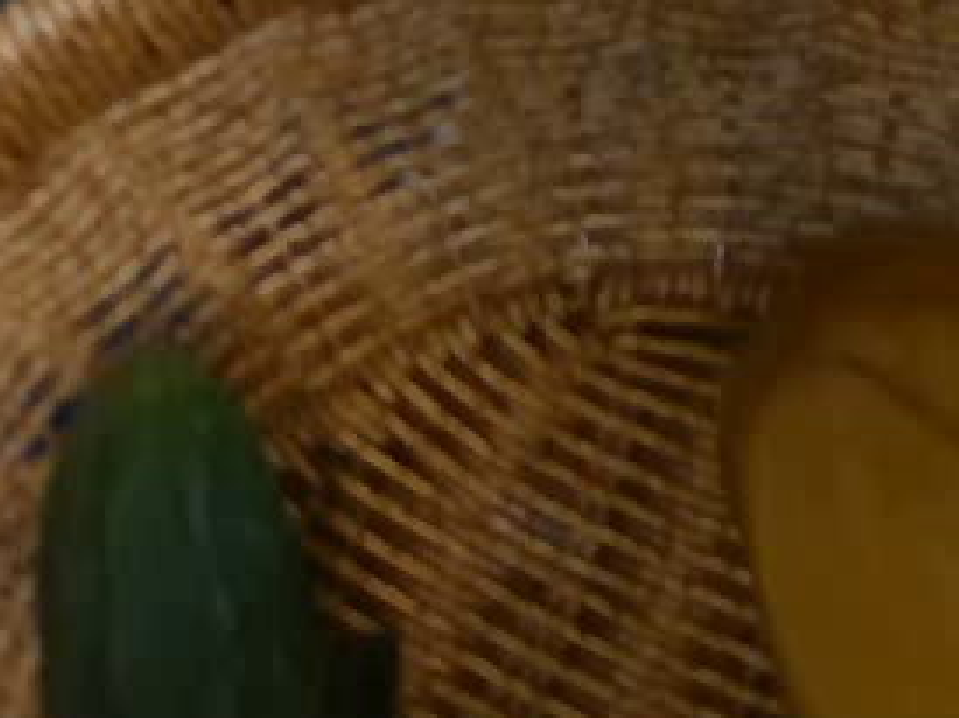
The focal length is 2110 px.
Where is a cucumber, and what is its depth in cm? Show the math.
Pixel: (176, 593)
Endpoints: (39, 631), (311, 615)
Apparent size = sqrt((311 - 39)^2 + (631 - 615)^2) = 272 px
True size: about 3.5 cm
Distance = focal length * true size / apparent size = 2110 * 3.5 / 272 = 27.2 cm
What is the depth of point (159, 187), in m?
0.282
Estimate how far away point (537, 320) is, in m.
0.302
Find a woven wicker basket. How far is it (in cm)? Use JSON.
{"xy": [456, 120], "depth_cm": 28.6}
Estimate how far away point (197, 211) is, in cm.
28.6
